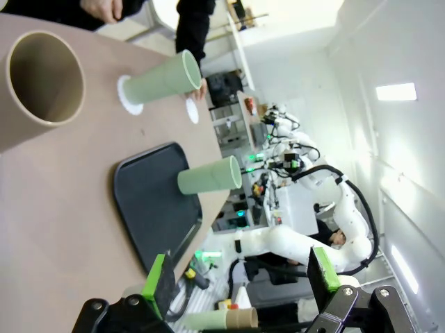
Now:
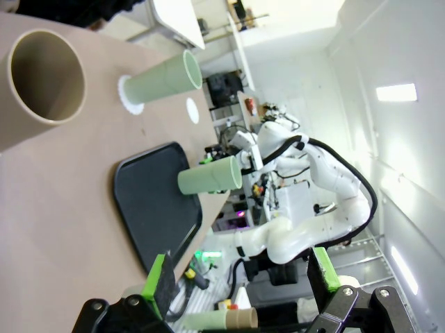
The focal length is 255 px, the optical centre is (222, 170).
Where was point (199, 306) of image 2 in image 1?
[199, 306]
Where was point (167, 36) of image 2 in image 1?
[167, 36]
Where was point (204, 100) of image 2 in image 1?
[203, 100]
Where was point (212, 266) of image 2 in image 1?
[212, 265]
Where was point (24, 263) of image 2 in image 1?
[24, 264]
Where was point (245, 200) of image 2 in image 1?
[245, 199]
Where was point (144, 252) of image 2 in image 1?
[144, 252]
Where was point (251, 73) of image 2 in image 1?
[251, 72]
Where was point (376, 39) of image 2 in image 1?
[376, 39]
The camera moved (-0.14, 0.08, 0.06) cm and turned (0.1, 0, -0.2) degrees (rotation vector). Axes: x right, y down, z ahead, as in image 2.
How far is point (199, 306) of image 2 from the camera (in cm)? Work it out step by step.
Same point in image 1: (199, 306)
Lens distortion: too large to triangulate
Depth by eye ~ 91.3 cm
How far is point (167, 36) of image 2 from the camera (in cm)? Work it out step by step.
Same point in image 1: (167, 36)
Lens distortion: too large to triangulate
Depth by eye ~ 304.7 cm
